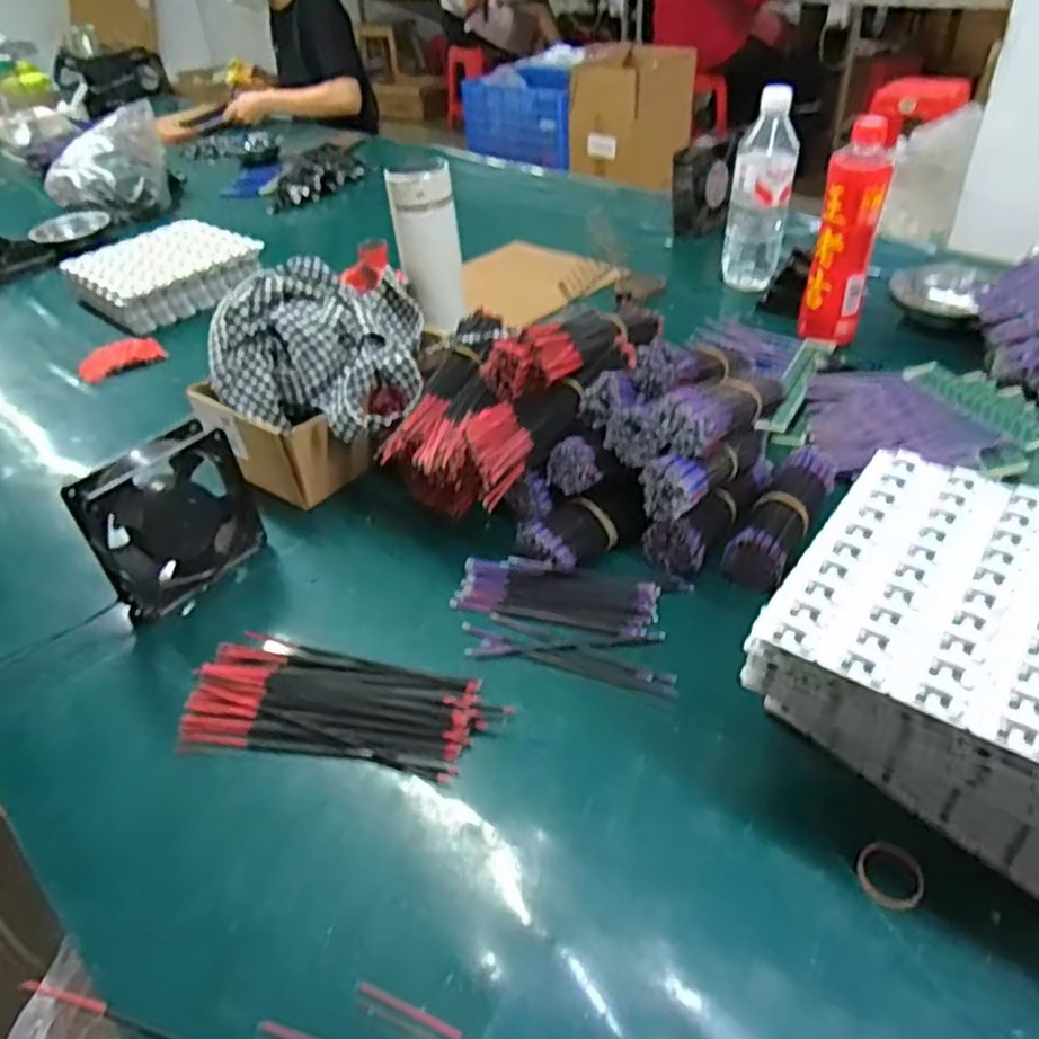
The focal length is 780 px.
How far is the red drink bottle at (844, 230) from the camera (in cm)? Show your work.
Opposite edges: (871, 114), (825, 345)
True size ~ 25.0 cm
Size in the image = sqrt((871 - 825)**2 + (345 - 114)**2) = 236 px
Distance = focal length * true size / size in the image = 780 * 25.0 / 236 = 82.6 cm
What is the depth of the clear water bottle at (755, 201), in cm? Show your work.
Opposite edges: (780, 83), (741, 292)
True size ~ 26.3 cm
Size in the image = sqrt((780 - 741)**2 + (292 - 83)**2) = 213 px
Distance = focal length * true size / size in the image = 780 * 26.3 / 213 = 96.3 cm
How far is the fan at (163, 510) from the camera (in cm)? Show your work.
Opposite edges: (98, 564), (247, 482)
True size ~ 13.7 cm
Size in the image = sqrt((247 - 98)**2 + (564 - 482)**2) = 170 px
Distance = focal length * true size / size in the image = 780 * 13.7 / 170 = 62.9 cm
